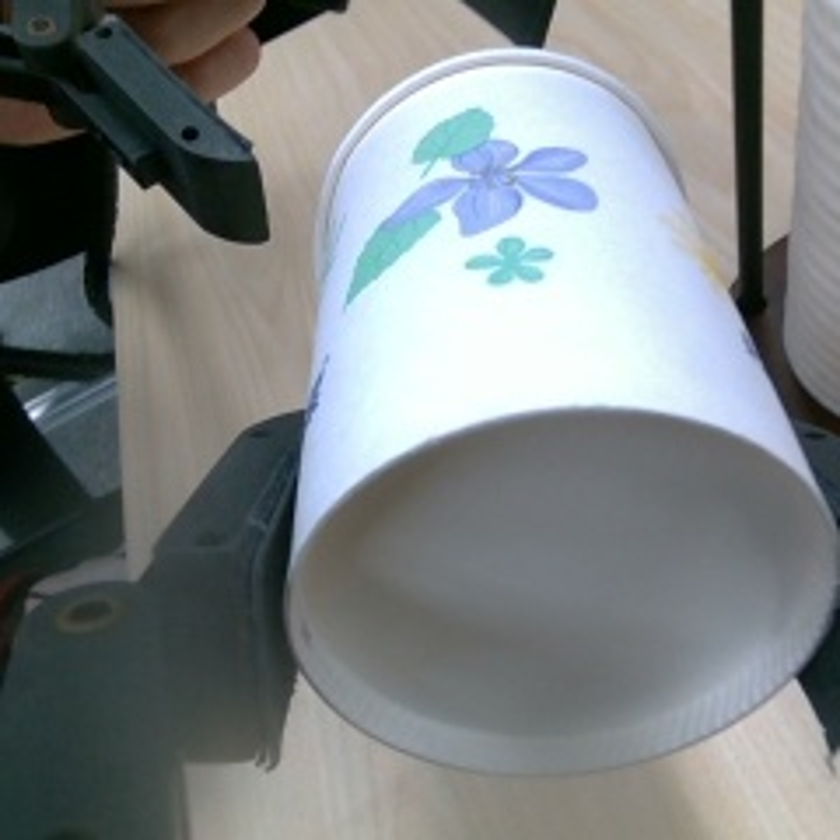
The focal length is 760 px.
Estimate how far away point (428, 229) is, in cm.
7.4
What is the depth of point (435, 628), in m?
0.066
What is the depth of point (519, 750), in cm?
7.7
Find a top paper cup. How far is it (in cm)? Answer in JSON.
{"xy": [561, 586], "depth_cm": 6.4}
